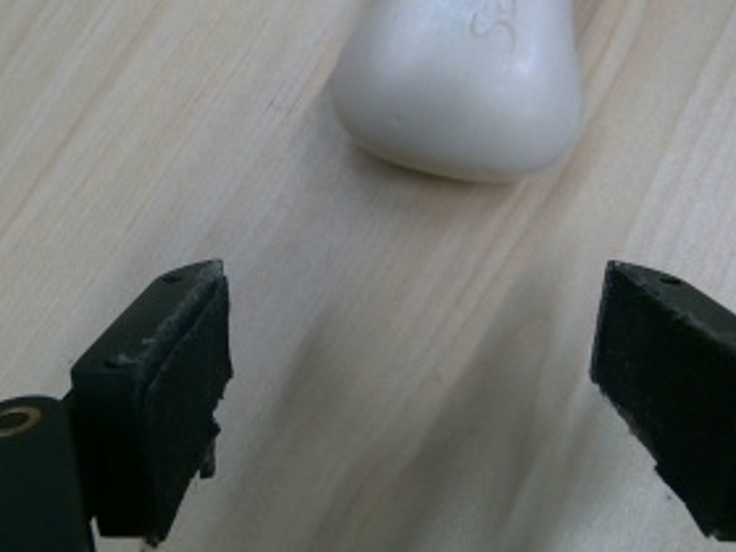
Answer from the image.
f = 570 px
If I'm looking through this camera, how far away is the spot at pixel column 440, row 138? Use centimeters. 11.2
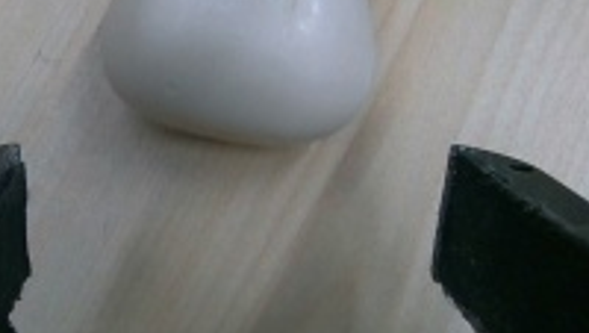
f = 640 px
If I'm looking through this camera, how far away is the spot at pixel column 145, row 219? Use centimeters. 13.3
